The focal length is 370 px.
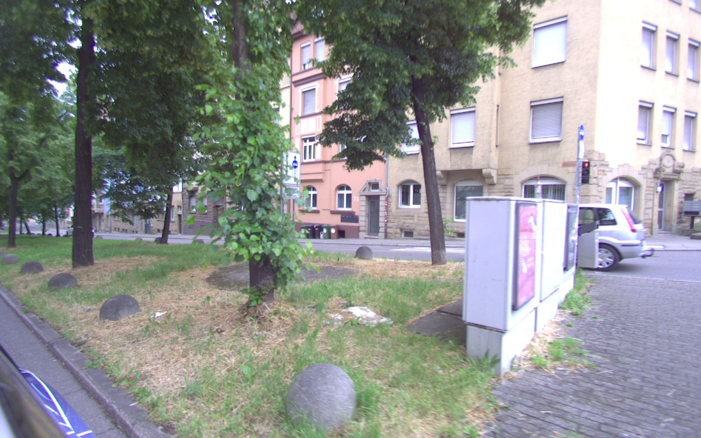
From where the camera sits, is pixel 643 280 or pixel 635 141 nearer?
pixel 643 280

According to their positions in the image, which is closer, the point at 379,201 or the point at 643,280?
the point at 643,280

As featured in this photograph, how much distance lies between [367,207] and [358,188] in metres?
1.28

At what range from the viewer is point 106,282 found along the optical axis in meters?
7.37

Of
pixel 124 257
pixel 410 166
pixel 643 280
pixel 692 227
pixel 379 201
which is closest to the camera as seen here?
pixel 643 280

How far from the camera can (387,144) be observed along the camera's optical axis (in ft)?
23.9

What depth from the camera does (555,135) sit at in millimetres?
15714

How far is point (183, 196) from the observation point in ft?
127

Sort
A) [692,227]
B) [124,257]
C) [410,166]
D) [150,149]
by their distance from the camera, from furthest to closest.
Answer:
1. [410,166]
2. [124,257]
3. [150,149]
4. [692,227]

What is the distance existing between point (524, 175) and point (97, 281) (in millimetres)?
15988

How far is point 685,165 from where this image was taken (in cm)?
1705

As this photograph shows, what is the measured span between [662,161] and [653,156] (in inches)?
22.9

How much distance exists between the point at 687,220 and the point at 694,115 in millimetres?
14792

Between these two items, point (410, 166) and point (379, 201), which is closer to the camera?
point (410, 166)

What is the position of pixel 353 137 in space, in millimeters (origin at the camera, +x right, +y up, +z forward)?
(69, 1518, 7016)

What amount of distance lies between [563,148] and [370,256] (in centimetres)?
1059

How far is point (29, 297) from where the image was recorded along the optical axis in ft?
21.8

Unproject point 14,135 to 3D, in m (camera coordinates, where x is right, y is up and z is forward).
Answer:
(-17.18, 4.15, 18.54)

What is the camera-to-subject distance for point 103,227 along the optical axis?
57.5m

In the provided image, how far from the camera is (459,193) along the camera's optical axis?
19113mm

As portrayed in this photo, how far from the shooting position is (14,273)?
9.89 meters

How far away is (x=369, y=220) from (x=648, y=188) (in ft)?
44.3

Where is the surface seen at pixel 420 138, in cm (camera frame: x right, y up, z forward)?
(146, 163, 768)
